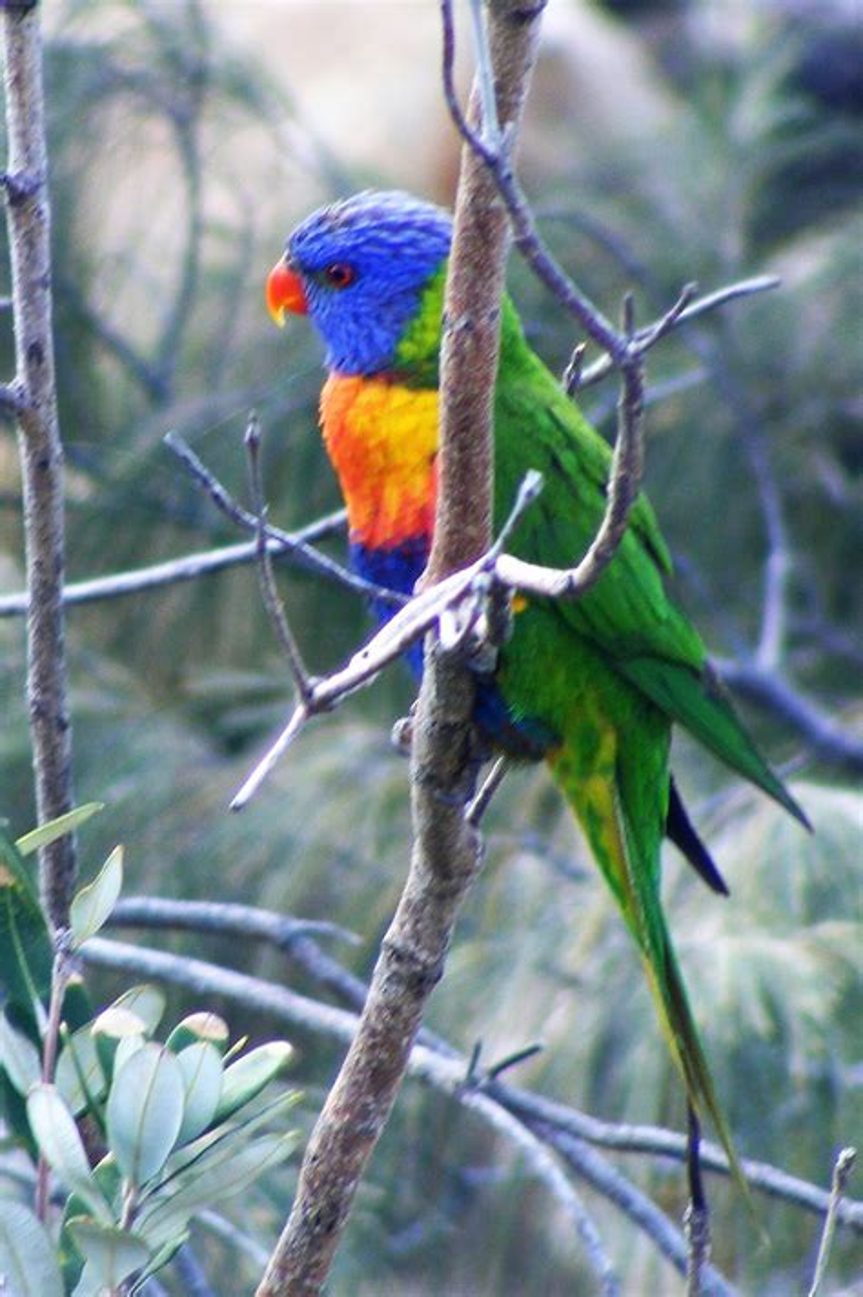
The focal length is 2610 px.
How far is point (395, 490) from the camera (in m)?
0.837
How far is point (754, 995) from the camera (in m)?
0.930
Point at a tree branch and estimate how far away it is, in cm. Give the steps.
Position in the image: (494, 1093)
Opposite edges: (90, 940), (860, 1230)
Apparent size = sqrt((860 - 90)^2 + (1230 - 940)^2) = 823 px
Actual size ≈ 24.2 cm
Distance from the camera = focal length * actual size / apparent size = 2610 * 24.2 / 823 = 76.7 cm
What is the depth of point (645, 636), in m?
0.850
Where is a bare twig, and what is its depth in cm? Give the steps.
Position in the image: (432, 729)
Opposite edges: (314, 1285), (523, 10)
Apparent size = sqrt((523 - 314)^2 + (1285 - 10)^2) = 1292 px
Actual size ≈ 32.8 cm
Distance from the camera = focal length * actual size / apparent size = 2610 * 32.8 / 1292 = 66.3 cm
